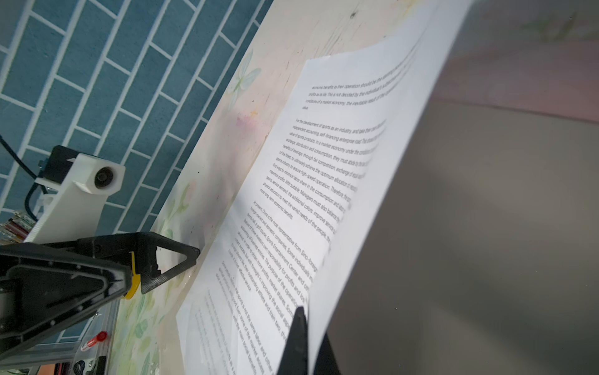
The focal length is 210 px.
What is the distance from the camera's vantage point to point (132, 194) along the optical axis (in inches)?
18.38

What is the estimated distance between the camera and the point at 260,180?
21.2 centimetres

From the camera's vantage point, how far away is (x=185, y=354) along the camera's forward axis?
0.202 meters

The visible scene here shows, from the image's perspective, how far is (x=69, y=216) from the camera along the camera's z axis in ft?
0.594

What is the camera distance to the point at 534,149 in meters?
0.080

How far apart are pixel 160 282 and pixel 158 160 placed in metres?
0.320

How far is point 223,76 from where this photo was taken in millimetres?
444

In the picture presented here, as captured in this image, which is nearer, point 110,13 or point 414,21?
point 414,21

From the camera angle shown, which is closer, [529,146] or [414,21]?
[529,146]

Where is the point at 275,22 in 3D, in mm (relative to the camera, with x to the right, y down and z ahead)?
(-46, -257, 334)

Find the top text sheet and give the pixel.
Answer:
(373,181)

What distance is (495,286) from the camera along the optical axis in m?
0.075

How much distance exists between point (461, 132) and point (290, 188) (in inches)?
4.53

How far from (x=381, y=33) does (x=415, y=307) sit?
177 millimetres

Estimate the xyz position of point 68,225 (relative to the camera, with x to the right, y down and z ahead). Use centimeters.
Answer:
(-20.5, 2.4, 18.2)

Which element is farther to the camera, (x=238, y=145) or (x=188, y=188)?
(x=188, y=188)

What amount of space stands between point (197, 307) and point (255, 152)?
164mm

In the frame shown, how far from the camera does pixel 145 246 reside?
0.229m
